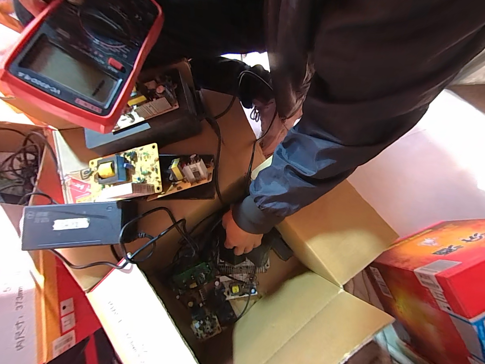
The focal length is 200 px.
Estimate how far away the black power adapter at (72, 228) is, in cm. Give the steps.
Edge pixels: (21, 222), (136, 215)
Physical span ≈ 18.9 cm
Span in pixels = √((136 − 21)² + (222 − 215)²) = 115 px
Depth = focal length × physical span ÷ span in pixels = 200 × 18.9 ÷ 115 = 32.9 cm
